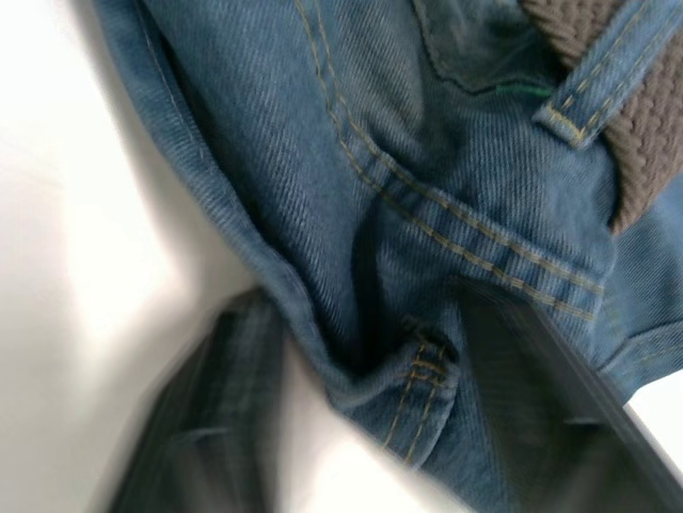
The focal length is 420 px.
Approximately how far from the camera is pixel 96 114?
0.09 metres

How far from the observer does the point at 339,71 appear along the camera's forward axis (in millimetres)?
103

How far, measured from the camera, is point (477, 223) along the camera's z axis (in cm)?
9.8

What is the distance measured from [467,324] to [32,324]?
3.31 inches

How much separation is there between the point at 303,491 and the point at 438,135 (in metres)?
0.10

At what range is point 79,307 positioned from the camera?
7.9 cm

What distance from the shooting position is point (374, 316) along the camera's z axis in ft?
0.33

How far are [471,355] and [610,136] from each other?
0.205 feet

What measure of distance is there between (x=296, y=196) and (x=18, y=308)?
5.5cm

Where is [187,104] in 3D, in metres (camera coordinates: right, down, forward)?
(-0.031, -0.029, 0.082)

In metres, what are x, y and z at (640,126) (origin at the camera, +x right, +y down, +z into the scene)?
(0.070, -0.029, 0.097)

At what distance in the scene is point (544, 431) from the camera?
6.3 cm

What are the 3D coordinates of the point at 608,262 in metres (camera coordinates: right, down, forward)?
(0.067, 0.003, 0.104)

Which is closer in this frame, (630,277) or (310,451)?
(310,451)

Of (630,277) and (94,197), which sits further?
(630,277)

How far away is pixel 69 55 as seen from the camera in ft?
0.28

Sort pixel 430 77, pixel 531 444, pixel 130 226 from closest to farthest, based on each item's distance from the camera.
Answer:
1. pixel 531 444
2. pixel 130 226
3. pixel 430 77

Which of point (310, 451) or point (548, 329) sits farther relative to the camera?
point (310, 451)

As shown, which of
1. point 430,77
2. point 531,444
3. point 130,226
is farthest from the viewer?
point 430,77

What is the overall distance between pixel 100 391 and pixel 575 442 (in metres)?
0.08

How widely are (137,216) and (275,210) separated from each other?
31 mm

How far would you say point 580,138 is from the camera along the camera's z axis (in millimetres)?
96

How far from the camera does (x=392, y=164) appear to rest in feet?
0.35
